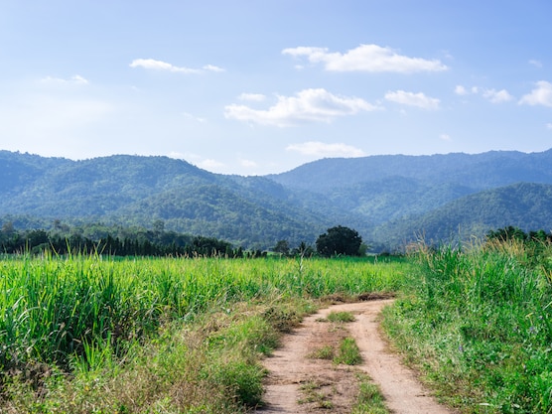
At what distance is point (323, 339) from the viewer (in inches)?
462

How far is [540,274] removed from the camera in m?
11.8

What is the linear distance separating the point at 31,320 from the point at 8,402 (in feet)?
7.66

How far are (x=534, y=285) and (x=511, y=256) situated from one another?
8.33 feet

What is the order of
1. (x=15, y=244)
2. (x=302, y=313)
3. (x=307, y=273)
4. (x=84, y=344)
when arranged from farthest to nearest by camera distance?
(x=15, y=244)
(x=307, y=273)
(x=302, y=313)
(x=84, y=344)

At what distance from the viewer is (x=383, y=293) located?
70.4ft

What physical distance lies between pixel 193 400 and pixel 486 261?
8.13 m

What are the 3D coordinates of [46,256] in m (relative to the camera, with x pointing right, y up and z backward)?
(-4.12, -0.89, -10.52)

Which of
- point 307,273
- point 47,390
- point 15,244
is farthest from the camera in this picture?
point 15,244

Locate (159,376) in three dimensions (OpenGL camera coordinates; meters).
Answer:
(-1.34, -1.95, -6.74)

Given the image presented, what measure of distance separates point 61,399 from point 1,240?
55472 millimetres

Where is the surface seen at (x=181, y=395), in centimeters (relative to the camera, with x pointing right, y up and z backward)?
(-100, -198, -618)

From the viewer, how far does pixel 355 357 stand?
9686mm

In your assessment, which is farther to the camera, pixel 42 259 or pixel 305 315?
pixel 305 315

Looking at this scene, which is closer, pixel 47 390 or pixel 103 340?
pixel 47 390

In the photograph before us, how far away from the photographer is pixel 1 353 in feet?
22.9

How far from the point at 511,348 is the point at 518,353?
21 centimetres

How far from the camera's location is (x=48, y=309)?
8429mm

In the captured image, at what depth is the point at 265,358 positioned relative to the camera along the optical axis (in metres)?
9.69

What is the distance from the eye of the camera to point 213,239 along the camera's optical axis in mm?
58532

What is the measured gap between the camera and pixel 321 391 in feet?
25.1

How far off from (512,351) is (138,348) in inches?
198

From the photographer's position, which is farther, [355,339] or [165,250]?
[165,250]
